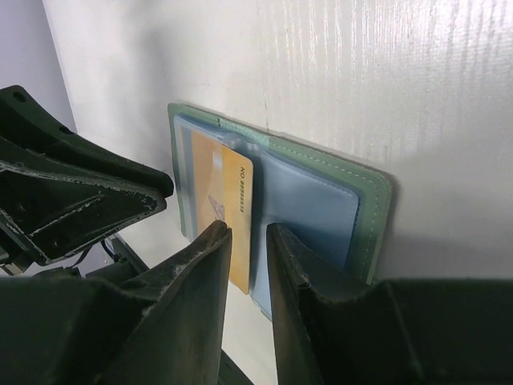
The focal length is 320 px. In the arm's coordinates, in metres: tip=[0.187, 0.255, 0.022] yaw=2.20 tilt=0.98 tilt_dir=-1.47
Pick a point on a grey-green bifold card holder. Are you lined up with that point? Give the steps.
Grey-green bifold card holder: pixel (332, 200)
Going straight down, the gripper lands at: (269, 221)
Offset right in the picture: about 0.034 m
Offset up in the picture: about 0.025 m
Picture right, in the arm's axes = (cos(yaw), sin(yaw)) = (cos(2.20), sin(2.20)) = (-0.589, 0.808)
Picture up, in the arm's axes = (-sin(yaw), cos(yaw)) = (-0.808, -0.589)
Move = offset right * picture right + offset up * picture up = 0.034 * (-0.589, 0.808) + 0.025 * (-0.808, -0.589) = (-0.040, 0.013) m
Target = tip + move = (0.187, 0.255) + (-0.040, 0.013) = (0.147, 0.268) m
Length of the move = sqrt((-0.040)^2 + 0.013^2) = 0.042 m
Lined up (within 0.02 m)? 0.042 >= 0.02, so no
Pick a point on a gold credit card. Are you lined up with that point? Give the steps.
Gold credit card: pixel (223, 172)
Going straight down, the gripper lands at: (269, 221)
Offset right in the picture: about -0.032 m
Offset up in the picture: about 0.017 m
Picture right, in the arm's axes = (cos(yaw), sin(yaw)) = (cos(2.20), sin(2.20)) = (-0.589, 0.808)
Picture up, in the arm's axes = (-sin(yaw), cos(yaw)) = (-0.808, -0.589)
Move = offset right * picture right + offset up * picture up = -0.032 * (-0.589, 0.808) + 0.017 * (-0.808, -0.589) = (0.005, -0.036) m
Target = tip + move = (0.187, 0.255) + (0.005, -0.036) = (0.192, 0.219) m
Length of the move = sqrt(0.005^2 + (-0.036)^2) = 0.036 m
Lined up (within 0.02 m)? 0.036 >= 0.02, so no
